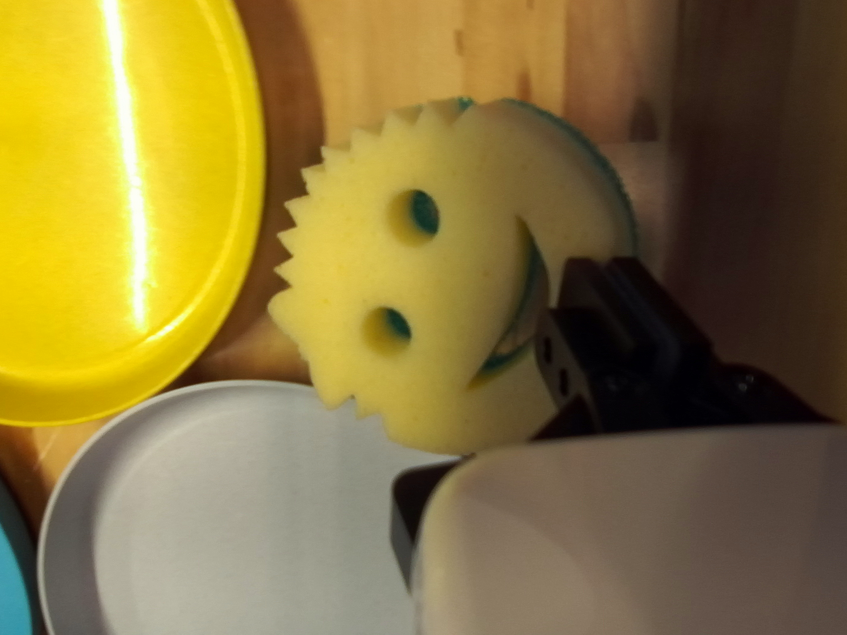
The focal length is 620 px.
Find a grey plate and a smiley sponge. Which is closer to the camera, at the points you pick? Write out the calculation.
Grey plate: pixel (214, 532), depth ≈ 30.0 cm
Smiley sponge: pixel (469, 193), depth ≈ 15.7 cm
Compare the depths: 15.7 < 30.0
Closer: smiley sponge
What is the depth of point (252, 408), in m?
0.278
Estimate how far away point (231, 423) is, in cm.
28.2
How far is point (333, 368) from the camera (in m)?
0.180
